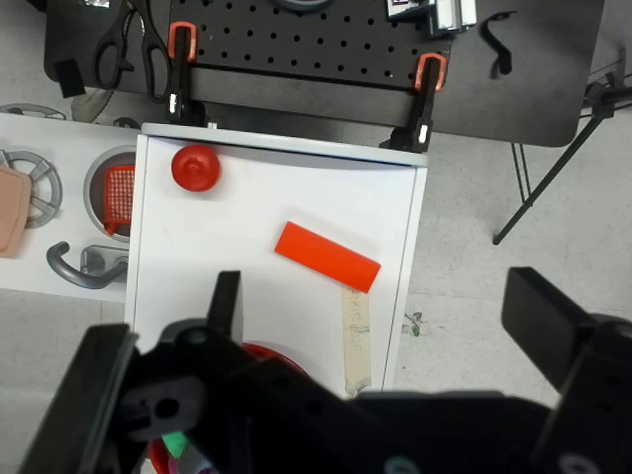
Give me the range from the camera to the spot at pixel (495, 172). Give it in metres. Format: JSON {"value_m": 1.23}
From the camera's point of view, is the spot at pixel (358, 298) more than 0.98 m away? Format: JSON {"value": false}
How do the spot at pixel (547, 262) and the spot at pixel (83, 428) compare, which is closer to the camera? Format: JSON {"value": "spot at pixel (83, 428)"}
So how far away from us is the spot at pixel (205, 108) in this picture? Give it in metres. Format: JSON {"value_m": 0.56}
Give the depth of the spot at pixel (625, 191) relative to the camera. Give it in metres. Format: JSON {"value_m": 1.26}
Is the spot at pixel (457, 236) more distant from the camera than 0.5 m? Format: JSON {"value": true}
